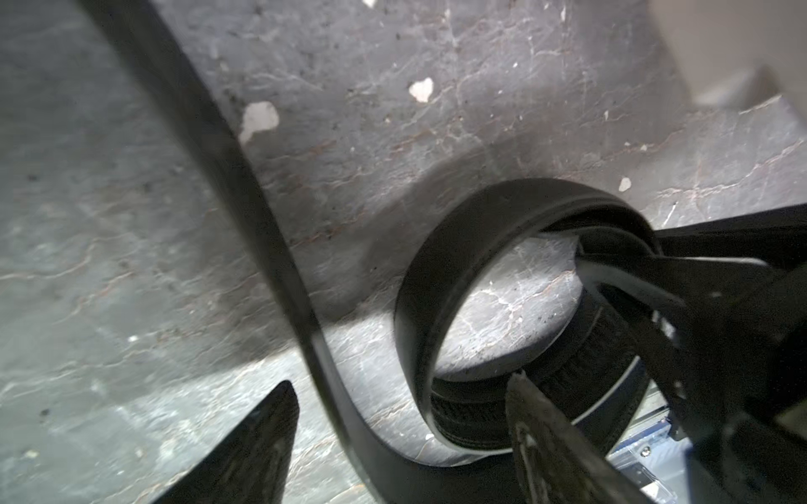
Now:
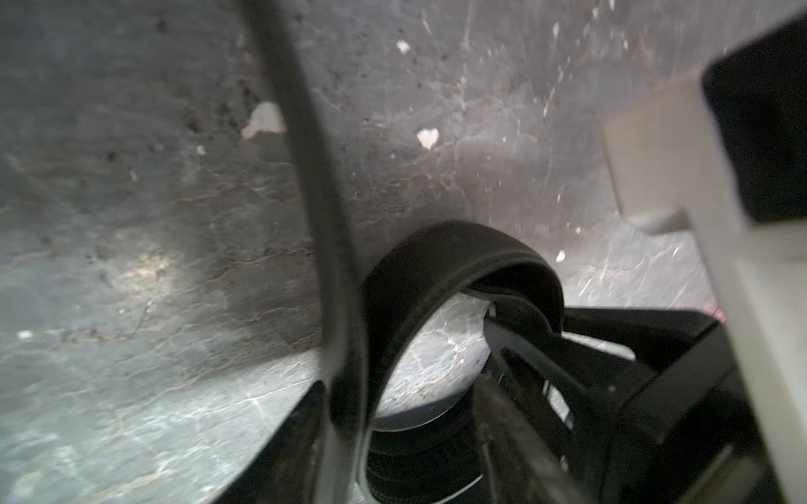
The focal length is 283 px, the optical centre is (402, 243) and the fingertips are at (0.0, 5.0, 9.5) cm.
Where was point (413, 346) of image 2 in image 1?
[461, 311]
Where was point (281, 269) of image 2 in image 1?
[309, 255]
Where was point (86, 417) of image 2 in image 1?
[191, 397]
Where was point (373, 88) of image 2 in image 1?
[349, 56]
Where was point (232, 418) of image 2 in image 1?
[302, 392]
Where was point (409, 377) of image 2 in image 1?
[463, 341]
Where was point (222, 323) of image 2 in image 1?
[271, 311]
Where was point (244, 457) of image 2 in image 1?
[322, 424]
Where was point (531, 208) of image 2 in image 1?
[569, 136]
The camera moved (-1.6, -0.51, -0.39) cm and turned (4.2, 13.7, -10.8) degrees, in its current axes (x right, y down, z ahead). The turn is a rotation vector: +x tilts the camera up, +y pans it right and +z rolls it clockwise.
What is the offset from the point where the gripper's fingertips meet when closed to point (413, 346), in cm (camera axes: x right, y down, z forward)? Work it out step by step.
Same point in image 1: (461, 311)
Lens distortion: small
Corrected for the turn = (461, 311) rotated by (-4.2, -13.7, 10.8) degrees = (378, 336)
Shift in x = 378 - 413 = -35 px
Pixels from centre = 378 - 402 = -24 px
Depth = (focal length * move right - pixels from centre * move ahead) / shift = (283 * (-1.6) - (-24) * (-0.39)) / (-35) = (-452.8 - 9.36) / (-35) = -462.16 / (-35) = 13.2 cm
Right of the camera: about 0.5 cm
Down from the camera: about 4.5 cm
From the fingertips = (right, down, depth) - fingertips = (0.5, 4.5, 13.2) - (0.0, 5.0, 9.5) = (0.5, -0.5, 3.7) cm
Would the fingertips close on that exact spot? no
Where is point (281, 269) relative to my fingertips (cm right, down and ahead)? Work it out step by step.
Same point in image 1: (309, 255)
Lens distortion: small
Corrected for the turn = (309, 255) rotated by (-4.2, -13.7, 10.8) degrees = (223, 252)
Shift in x = 223 - 281 = -58 px
Pixels from centre = 223 - 402 = -179 px
Depth = (focal length * move right - pixels from centre * move ahead) / shift = (283 * (-1.6) - (-179) * (-0.39)) / (-58) = (-452.8 - 69.81) / (-58) = -522.61 / (-58) = 9.0 cm
Right of the camera = (x - centre x) * depth / focal length = (281 - 402) * 9.0 / 283 = -3.8 cm
Down from the camera = (y - centre y) * depth / focal length = (269 - 243) * 9.0 / 283 = 0.8 cm
From the fingertips = (right, down, depth) - fingertips = (-3.8, 0.8, 9.0) - (0.0, 5.0, 9.5) = (-3.8, -4.2, -0.5) cm
Would the fingertips close on that exact spot? no
